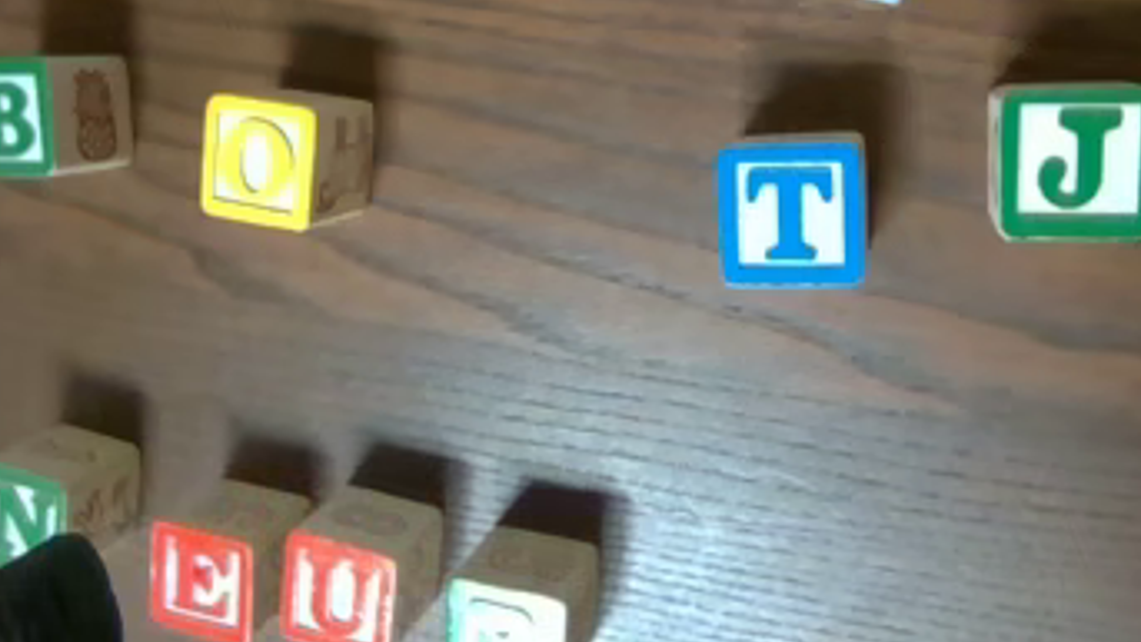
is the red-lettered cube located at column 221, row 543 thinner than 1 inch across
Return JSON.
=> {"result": false}
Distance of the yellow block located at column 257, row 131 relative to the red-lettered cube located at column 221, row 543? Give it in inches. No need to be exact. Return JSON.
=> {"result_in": 4}
